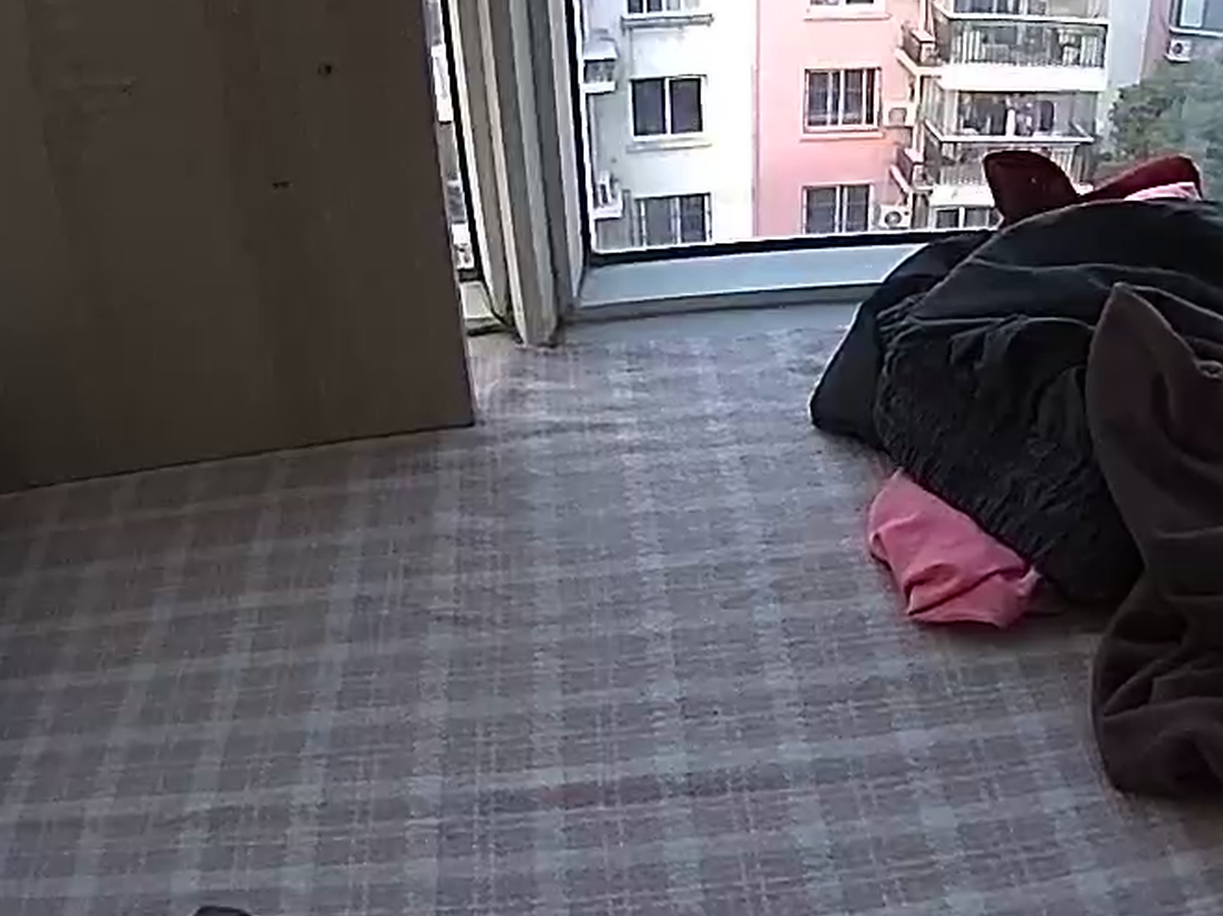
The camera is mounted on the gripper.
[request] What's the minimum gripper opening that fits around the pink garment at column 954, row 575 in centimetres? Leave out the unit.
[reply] 5.1
